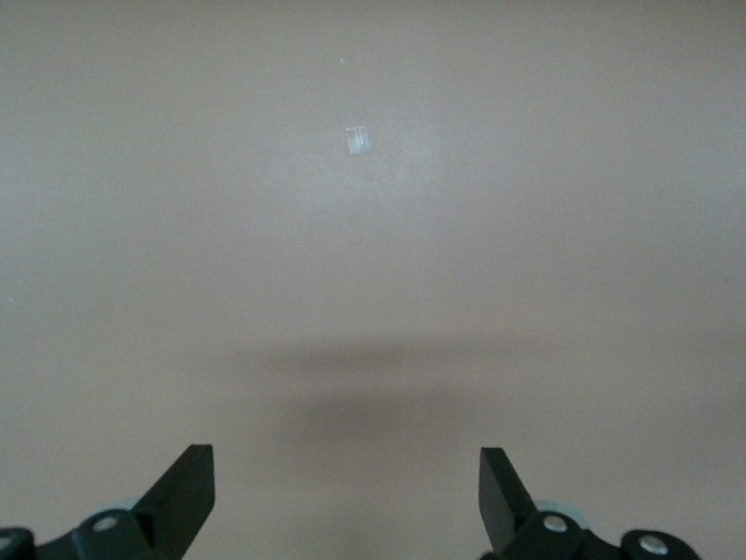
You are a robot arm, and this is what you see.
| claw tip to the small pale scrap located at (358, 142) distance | 43.0 cm. |
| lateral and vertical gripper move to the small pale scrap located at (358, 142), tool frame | Left: 1.2 cm; up: 19.6 cm. |
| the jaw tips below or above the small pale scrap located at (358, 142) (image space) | Below. |
